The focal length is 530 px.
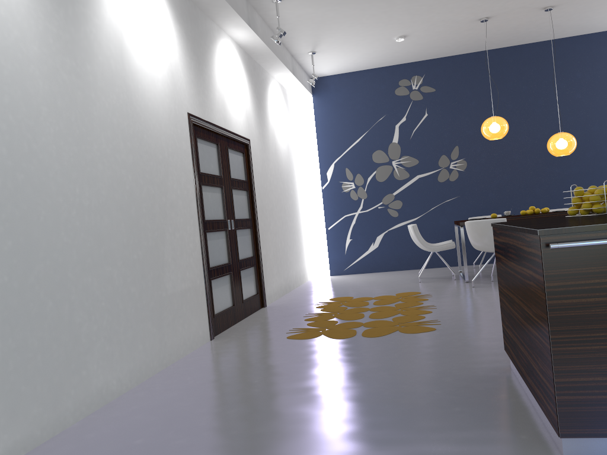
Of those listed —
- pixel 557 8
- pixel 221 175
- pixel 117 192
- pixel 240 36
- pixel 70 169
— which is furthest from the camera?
pixel 557 8

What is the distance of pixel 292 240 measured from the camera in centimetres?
808

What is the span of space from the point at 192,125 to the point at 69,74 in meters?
1.70

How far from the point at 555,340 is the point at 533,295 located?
0.84ft

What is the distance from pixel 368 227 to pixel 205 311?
490cm

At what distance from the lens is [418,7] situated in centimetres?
655

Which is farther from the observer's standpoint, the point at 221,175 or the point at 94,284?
the point at 221,175

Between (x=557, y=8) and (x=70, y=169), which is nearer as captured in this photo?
(x=70, y=169)

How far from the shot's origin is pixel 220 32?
5.79m

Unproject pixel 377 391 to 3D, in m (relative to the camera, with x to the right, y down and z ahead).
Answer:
(0.41, 0.90, 2.89)

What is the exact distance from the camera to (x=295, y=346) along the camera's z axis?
4.16 m

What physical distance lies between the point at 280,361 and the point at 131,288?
1151 mm

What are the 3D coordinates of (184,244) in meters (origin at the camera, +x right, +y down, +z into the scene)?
(-0.99, 0.14, 4.40)

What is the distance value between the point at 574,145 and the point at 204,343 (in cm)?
537

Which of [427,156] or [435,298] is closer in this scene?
[435,298]

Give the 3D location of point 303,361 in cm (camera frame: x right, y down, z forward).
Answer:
(0, 94, 368)

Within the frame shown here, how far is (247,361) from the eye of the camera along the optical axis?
3.86 m

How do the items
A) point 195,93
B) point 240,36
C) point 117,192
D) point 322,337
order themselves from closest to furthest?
point 117,192, point 322,337, point 195,93, point 240,36

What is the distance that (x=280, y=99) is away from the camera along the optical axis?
8.17 meters

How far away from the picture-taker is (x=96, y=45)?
3.41m

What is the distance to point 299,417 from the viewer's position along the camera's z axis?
8.59ft

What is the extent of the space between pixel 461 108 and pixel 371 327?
5.40 m

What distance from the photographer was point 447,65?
8747 mm
